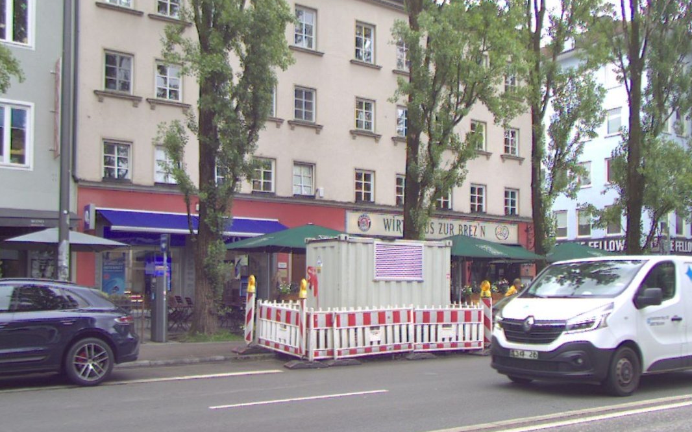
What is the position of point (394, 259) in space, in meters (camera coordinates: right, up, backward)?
(1.02, -0.92, -14.16)

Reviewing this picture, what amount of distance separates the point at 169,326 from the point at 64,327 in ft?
27.7

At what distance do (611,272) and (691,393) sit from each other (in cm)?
352

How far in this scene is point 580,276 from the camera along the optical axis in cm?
1172

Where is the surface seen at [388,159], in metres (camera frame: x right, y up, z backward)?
(1.79, 2.36, -28.90)

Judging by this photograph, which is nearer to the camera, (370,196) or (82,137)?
(82,137)

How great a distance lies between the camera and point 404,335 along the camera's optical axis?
1397 centimetres

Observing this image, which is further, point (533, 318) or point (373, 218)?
point (373, 218)

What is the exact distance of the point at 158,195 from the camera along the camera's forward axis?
2239cm

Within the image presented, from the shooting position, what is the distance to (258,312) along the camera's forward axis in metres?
13.8

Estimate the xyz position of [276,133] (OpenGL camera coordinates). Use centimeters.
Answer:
(-283, 311, -2551)

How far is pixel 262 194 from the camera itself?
81.7 ft

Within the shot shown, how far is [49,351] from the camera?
903cm

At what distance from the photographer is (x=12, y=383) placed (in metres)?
9.03

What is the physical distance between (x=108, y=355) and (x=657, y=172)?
82.6 feet

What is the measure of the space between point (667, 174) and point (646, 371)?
82.9 feet

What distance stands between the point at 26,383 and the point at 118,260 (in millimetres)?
12809

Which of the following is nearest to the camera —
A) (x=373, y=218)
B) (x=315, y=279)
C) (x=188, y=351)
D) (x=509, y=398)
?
(x=509, y=398)

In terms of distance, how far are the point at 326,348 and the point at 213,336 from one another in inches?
162

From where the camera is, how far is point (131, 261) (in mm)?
26122

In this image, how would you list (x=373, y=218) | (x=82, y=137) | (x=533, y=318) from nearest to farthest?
(x=533, y=318) → (x=82, y=137) → (x=373, y=218)

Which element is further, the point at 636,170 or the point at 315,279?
the point at 636,170

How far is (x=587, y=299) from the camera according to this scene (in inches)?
379
